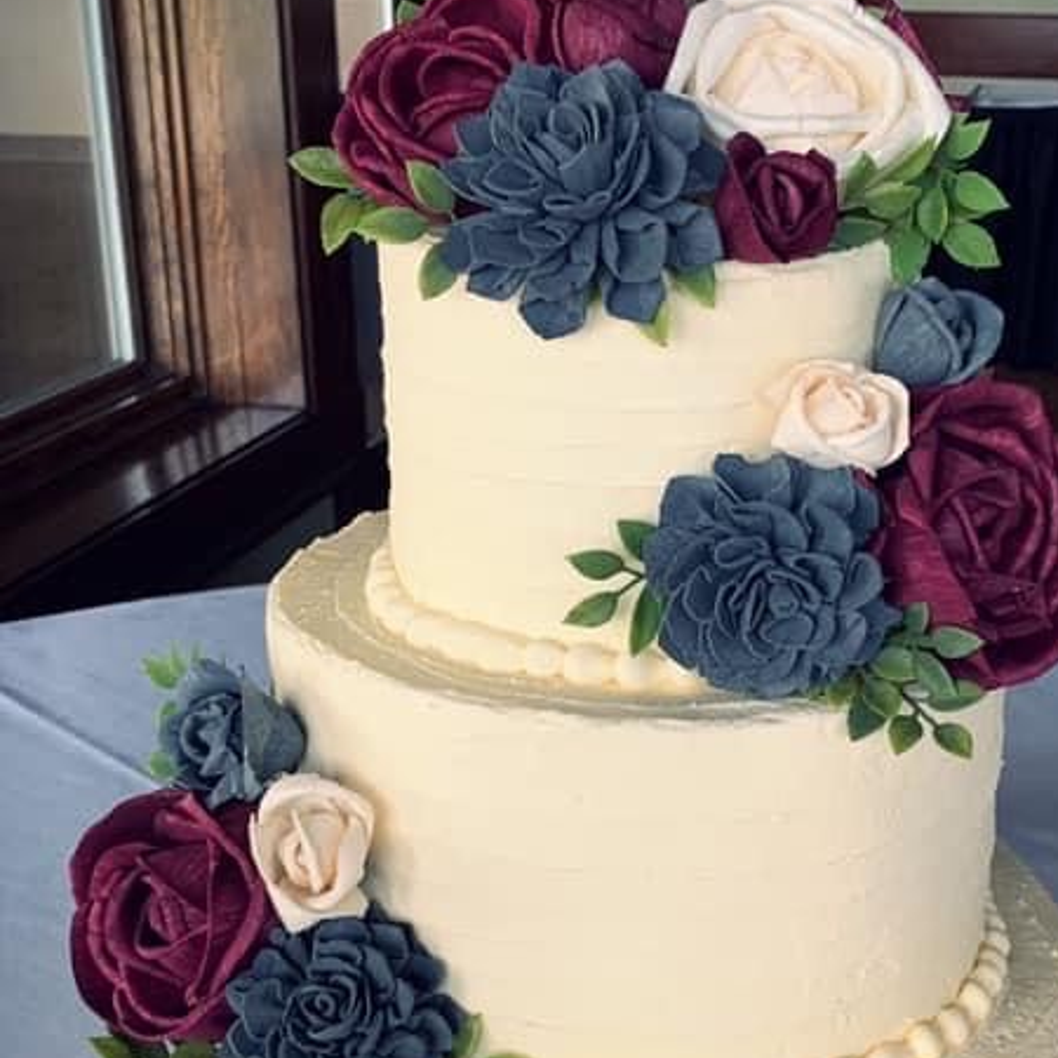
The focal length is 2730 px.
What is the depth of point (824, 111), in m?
0.824
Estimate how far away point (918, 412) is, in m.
0.852
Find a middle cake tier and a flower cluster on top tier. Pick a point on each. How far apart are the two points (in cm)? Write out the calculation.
Middle cake tier: at (643, 852), depth ≈ 84.7 cm
Flower cluster on top tier: at (645, 135), depth ≈ 79.9 cm
Gap across the image ≈ 21.2 cm
Depth gap = 84.7 - 79.9 = 4.8 cm
Straight-line distance = √(gap across the image² + depth gap²) = √(21.2² + 4.8²) = 21.7 cm
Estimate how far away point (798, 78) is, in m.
0.824
